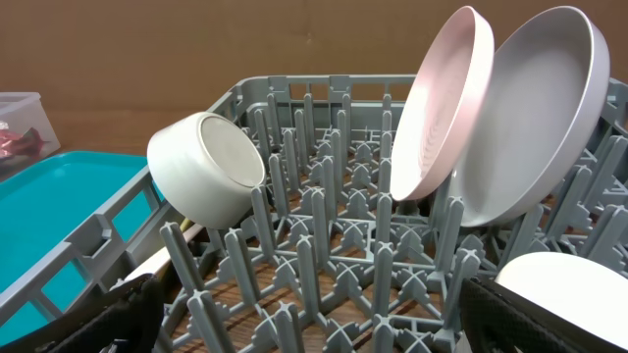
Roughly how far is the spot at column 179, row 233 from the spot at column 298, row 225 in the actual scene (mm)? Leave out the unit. 126
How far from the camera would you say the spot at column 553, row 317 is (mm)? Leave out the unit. 65
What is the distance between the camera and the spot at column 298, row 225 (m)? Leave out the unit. 0.330
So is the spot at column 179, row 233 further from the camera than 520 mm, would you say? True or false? false
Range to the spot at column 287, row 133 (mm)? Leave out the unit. 357
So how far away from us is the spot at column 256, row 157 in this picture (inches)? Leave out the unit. 13.1
